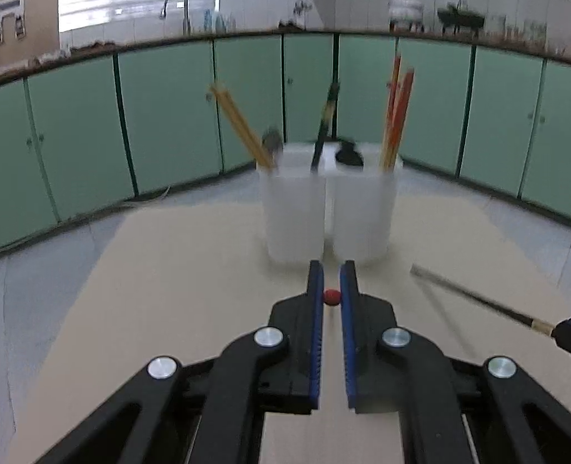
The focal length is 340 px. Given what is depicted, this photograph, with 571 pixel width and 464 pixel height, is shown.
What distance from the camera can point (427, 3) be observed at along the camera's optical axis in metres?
1.787

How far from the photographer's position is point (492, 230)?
431mm

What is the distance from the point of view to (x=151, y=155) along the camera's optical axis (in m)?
1.556

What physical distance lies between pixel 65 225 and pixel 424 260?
5.354 ft

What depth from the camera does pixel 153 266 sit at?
409mm

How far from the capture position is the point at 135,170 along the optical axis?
5.058 ft

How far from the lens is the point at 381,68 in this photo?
69.29 inches

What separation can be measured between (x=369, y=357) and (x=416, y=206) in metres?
0.472

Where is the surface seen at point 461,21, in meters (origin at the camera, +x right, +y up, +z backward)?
(0.928, 1.121, -1.403)

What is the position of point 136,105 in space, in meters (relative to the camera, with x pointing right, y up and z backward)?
(-0.704, 0.553, -1.397)

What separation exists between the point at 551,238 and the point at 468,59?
3.108ft

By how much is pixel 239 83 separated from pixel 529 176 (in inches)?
61.10

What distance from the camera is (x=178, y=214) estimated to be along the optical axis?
0.518 metres

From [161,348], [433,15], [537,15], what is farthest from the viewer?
[433,15]

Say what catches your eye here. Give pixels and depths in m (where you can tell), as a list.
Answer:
- red chopstick (332, 298)
- holder (296, 209): 0.359 m
- table (163, 270): 0.404 m

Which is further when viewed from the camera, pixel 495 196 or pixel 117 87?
pixel 495 196

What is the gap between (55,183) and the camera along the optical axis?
4.269ft

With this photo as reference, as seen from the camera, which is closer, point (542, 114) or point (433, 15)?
point (542, 114)
